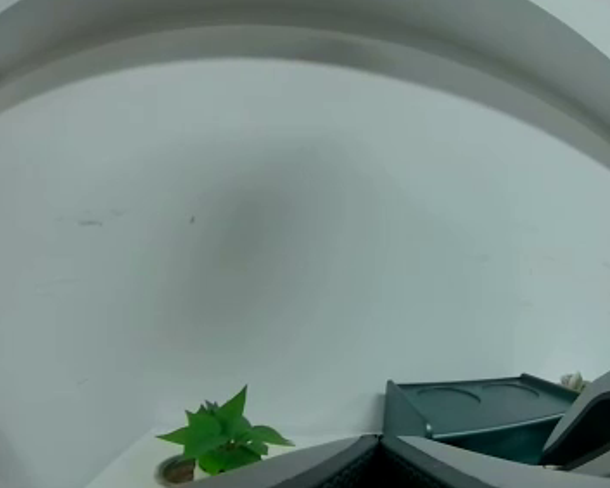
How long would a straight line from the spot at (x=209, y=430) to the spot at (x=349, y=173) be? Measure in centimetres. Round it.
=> 36cm
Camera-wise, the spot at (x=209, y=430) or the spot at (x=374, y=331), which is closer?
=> The spot at (x=209, y=430)
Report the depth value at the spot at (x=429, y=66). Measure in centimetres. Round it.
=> 45cm
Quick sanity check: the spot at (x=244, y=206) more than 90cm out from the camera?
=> No
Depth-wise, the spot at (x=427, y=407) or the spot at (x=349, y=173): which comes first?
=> The spot at (x=427, y=407)
